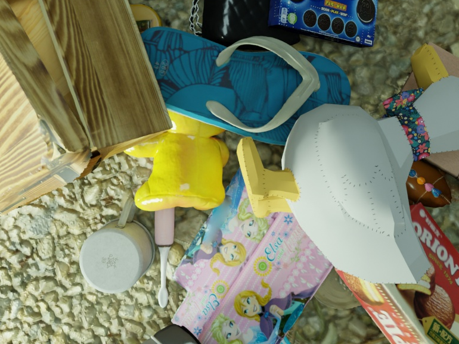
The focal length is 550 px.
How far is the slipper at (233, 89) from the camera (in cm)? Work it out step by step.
Edges: (151, 65), (350, 101)
Real span across the line of sight ≈ 22.7 cm
Span in pixels = sqrt((350 - 151)^2 + (101 - 65)^2) = 202 px
Depth = focal length * real span / span in pixels = 550 * 22.7 / 202 = 61.8 cm
